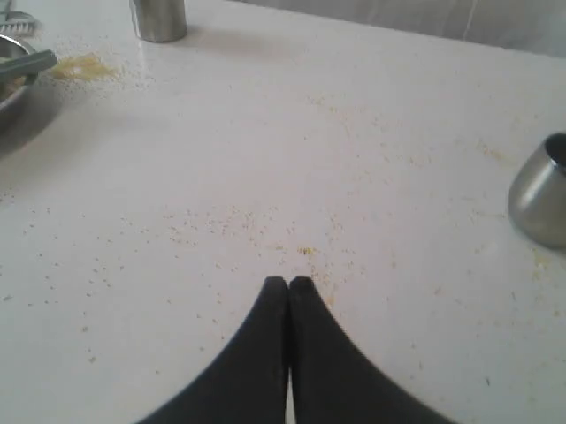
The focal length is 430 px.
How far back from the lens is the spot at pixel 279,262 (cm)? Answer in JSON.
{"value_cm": 31.8}
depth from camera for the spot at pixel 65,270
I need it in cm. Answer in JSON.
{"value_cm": 29.8}
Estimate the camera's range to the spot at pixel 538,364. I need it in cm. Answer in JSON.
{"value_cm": 27.4}
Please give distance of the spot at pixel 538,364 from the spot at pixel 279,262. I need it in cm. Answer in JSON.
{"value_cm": 17.6}
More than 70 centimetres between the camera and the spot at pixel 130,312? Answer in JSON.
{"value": false}
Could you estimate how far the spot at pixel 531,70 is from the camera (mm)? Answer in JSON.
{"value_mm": 582}
